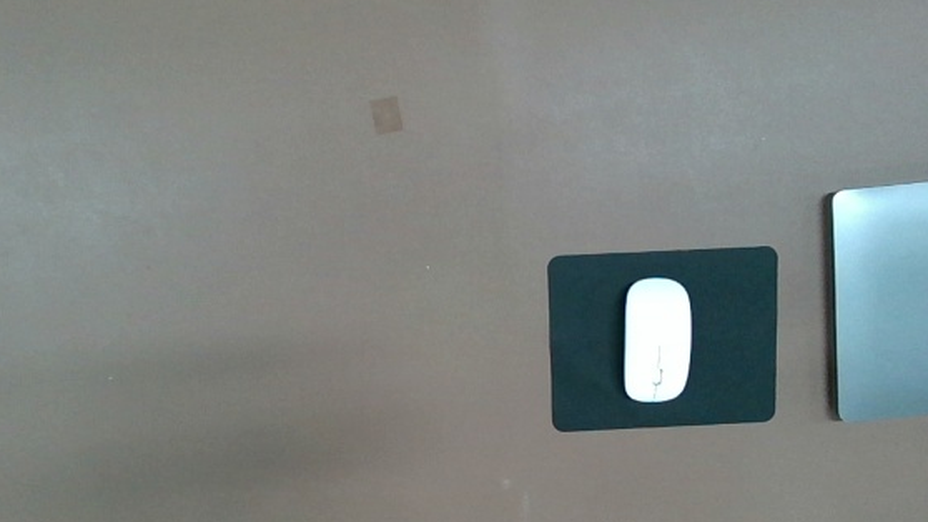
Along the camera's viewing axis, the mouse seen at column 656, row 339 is 57 cm out.
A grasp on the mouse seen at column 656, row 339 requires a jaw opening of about 6 cm.
